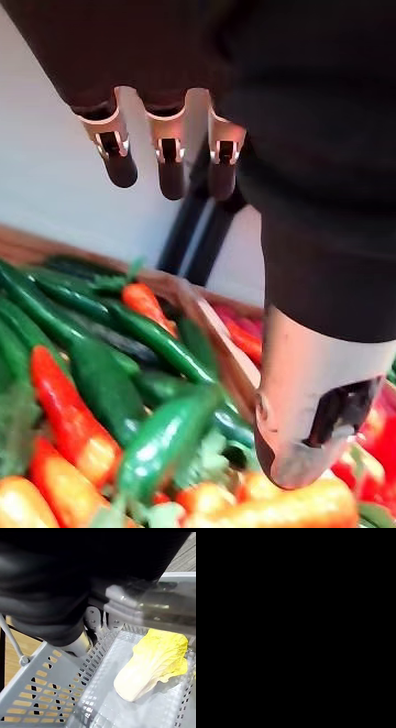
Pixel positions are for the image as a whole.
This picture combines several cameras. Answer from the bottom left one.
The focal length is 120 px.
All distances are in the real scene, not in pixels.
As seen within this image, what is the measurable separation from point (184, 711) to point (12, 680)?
0.944 ft

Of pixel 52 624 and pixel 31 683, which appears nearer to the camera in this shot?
pixel 52 624

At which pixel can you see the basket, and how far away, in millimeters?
(40, 687), 218 millimeters

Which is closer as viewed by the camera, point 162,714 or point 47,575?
point 47,575

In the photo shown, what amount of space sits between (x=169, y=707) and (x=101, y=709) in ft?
0.472

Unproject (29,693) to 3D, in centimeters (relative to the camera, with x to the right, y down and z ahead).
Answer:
(-11.7, 10.9, 20.4)

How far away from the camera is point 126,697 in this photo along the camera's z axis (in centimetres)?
25.0

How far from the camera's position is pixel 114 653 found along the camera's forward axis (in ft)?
1.131

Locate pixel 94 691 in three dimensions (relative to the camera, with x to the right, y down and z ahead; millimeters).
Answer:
(-9, 159, 311)

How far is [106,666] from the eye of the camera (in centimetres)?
33.4

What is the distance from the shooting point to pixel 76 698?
0.298 meters

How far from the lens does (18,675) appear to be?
0.610 feet

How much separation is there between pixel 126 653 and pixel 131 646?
2.5cm

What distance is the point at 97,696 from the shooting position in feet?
0.992

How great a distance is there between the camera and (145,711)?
25.5cm

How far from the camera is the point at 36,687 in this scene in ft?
0.692

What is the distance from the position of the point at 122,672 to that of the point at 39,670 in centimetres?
16.8

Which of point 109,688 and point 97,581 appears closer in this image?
point 97,581
